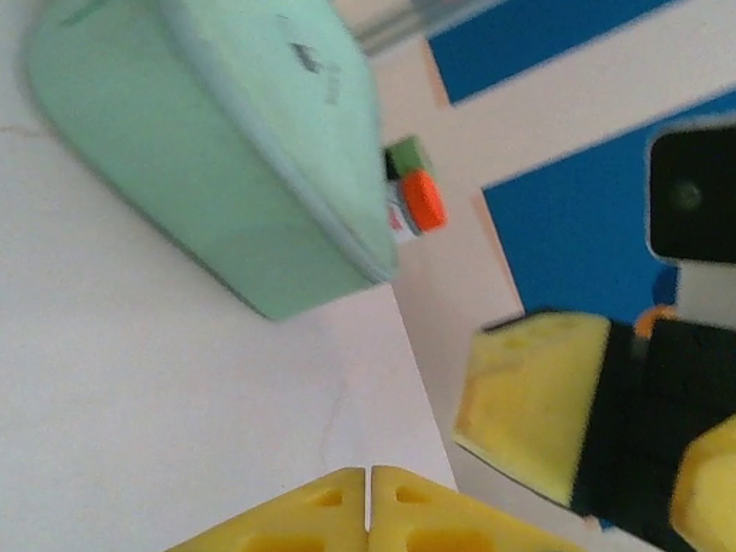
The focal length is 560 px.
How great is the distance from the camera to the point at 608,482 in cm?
17.5

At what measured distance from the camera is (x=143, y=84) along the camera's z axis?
0.792 feet

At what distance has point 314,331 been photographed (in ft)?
1.410

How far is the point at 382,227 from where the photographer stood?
14.15 inches

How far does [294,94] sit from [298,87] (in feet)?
0.047

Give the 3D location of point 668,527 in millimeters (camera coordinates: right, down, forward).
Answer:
(86, 72, 158)

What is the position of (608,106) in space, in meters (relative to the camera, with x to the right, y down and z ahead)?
(0.271, -0.192, 0.639)

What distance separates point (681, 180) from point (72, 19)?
0.820 feet

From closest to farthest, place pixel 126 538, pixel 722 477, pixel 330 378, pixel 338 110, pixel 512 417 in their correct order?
pixel 722 477 → pixel 512 417 → pixel 126 538 → pixel 338 110 → pixel 330 378

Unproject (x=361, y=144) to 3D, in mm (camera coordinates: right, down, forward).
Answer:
(-4, -89, 383)

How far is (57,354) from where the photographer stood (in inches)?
8.60

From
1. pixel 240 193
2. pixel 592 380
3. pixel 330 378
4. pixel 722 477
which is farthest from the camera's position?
pixel 330 378

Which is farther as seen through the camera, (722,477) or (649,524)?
(649,524)

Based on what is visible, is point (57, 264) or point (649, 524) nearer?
point (649, 524)

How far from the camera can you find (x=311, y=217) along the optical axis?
11.62 inches

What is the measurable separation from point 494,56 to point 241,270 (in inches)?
19.67

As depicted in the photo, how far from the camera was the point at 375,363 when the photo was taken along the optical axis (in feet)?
1.709

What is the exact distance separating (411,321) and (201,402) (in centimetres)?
43.4

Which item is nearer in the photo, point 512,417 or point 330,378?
point 512,417

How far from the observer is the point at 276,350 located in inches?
14.50

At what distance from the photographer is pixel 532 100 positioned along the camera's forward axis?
26.25 inches

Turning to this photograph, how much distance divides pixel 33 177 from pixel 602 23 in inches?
24.70

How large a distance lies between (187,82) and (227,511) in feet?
0.665
